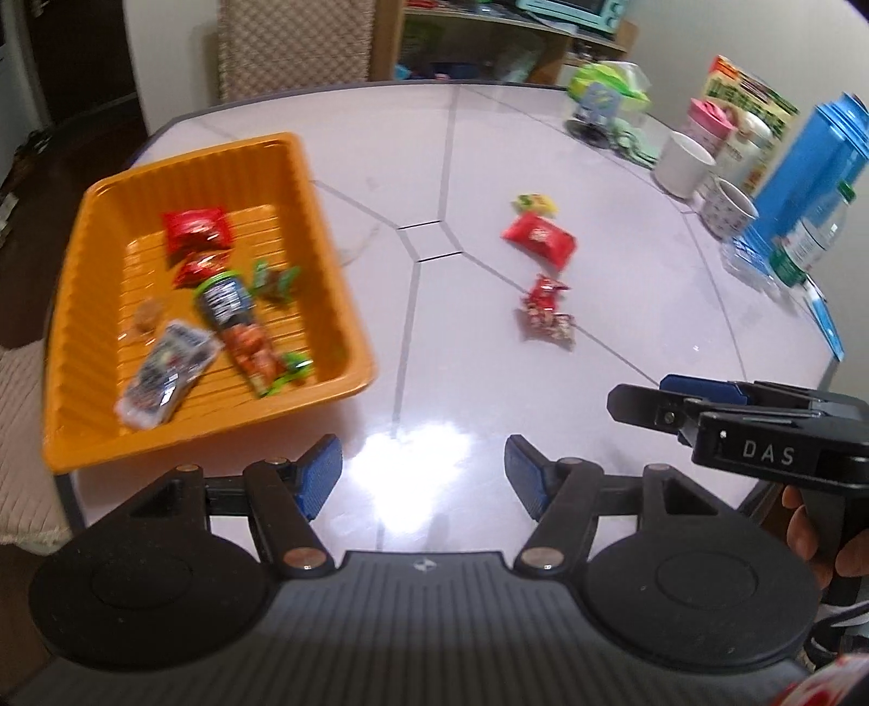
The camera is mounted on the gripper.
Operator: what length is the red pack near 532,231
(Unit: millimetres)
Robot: approximately 66 millimetres
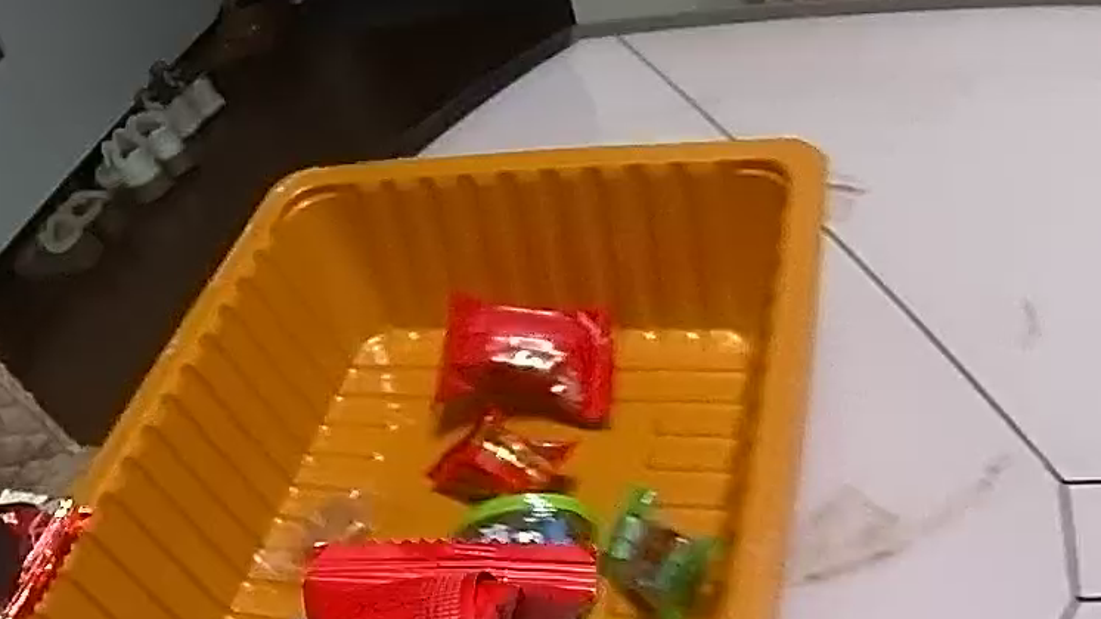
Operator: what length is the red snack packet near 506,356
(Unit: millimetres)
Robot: approximately 61 millimetres
